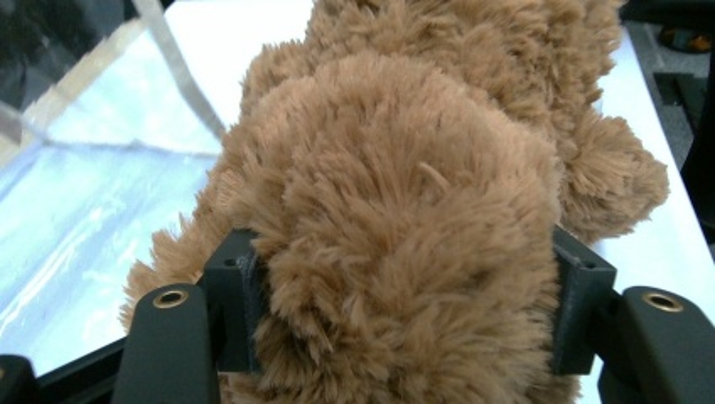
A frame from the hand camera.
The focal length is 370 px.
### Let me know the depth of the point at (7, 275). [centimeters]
Depth: 24.1 centimeters.

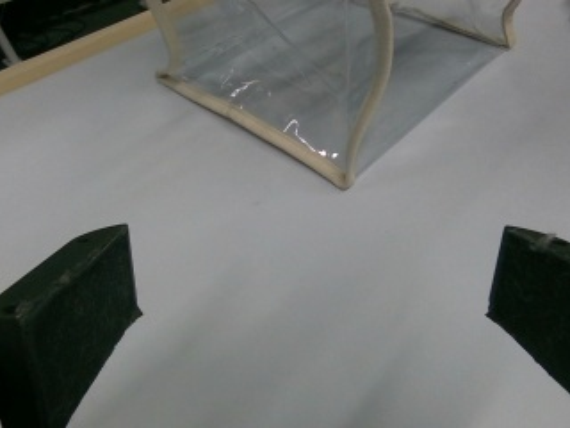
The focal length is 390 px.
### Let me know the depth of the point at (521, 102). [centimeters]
Depth: 30.7 centimeters.

